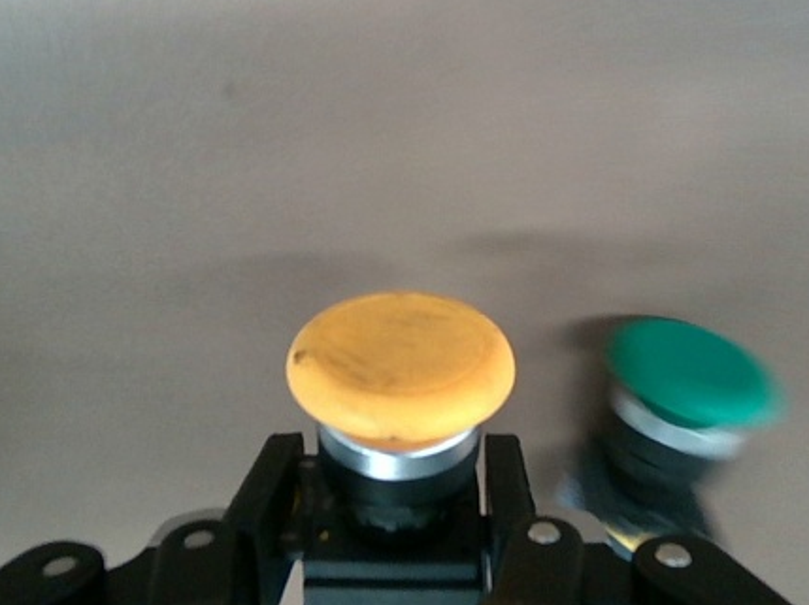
Question: Would pushing the green-capped button seen at [700, 379] to the right, as seen from the camera, move it toward the yellow-capped button seen at [398, 370]?
Answer: no

Question: For someone standing opposite the camera and facing it, is the green-capped button seen at [700, 379] to their left or right of the yellow-capped button seen at [398, 370]?
Answer: left

